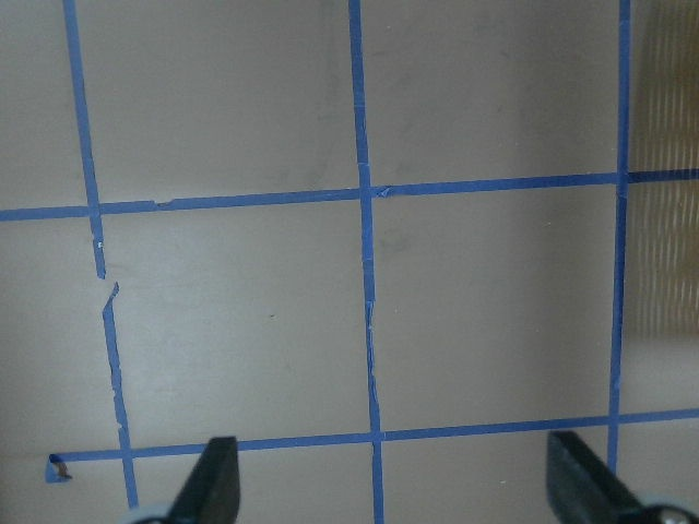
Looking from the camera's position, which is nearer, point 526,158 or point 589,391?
point 526,158

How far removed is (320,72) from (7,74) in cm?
27.2

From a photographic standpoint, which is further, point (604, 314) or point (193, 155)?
point (604, 314)

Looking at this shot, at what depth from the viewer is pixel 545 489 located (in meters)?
0.521

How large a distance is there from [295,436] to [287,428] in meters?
0.011

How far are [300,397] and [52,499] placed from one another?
0.890 feet

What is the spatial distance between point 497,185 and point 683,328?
0.236 meters

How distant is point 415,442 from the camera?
507mm

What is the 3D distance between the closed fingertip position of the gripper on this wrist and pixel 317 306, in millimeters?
324

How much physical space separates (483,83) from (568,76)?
0.077m

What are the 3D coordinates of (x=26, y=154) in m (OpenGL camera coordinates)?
(-0.289, 0.096, -0.449)

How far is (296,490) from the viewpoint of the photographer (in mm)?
512

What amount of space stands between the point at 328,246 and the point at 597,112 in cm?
27.3

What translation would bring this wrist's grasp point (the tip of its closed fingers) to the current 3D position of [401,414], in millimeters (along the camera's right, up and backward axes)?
(37, -93, -342)

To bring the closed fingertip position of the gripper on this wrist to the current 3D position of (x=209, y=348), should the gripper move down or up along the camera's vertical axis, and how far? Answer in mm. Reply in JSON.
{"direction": "down", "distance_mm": 25}

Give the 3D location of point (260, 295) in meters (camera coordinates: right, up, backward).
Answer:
(-0.086, -0.031, -0.477)

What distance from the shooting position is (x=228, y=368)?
0.488m

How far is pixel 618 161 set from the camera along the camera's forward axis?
46.7cm

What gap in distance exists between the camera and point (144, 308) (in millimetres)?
476

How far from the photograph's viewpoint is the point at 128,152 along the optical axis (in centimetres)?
45.2

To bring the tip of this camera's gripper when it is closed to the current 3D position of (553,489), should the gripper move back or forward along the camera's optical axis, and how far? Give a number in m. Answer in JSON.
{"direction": "back", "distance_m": 0.020}

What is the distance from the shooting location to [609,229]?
0.478 m

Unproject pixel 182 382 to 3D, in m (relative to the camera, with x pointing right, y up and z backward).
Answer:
(-0.162, -0.116, -0.489)

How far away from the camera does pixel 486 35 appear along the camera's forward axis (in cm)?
44.5

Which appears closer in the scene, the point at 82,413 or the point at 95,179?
the point at 95,179
